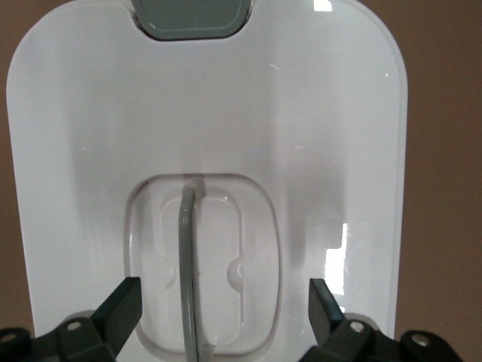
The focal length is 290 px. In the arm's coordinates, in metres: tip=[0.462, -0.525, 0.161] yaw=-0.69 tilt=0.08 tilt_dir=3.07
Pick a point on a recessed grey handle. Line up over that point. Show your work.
Recessed grey handle: pixel (187, 271)
Where the gripper would land: (227, 283)
Gap right in the image ≈ -0.023 m
Gap up in the image ≈ 0.009 m
Image right, in the arm's axes = (cos(yaw), sin(yaw)) = (cos(-0.69), sin(-0.69)) = (0.771, -0.637)
Image up, in the arm's axes = (-sin(yaw), cos(yaw)) = (0.637, 0.771)
Move = gap right × image right + gap up × image up = -0.023 × (0.771, -0.637) + 0.009 × (0.637, 0.771) = (-0.012, 0.022) m
Target = tip + move = (0.462, -0.525) + (-0.012, 0.022) = (0.450, -0.503) m
Length of the move = √((-0.012)² + 0.022²) = 0.025 m
Lined up to begin with (within 0.02 m)? 0.025 ≥ 0.02, so no
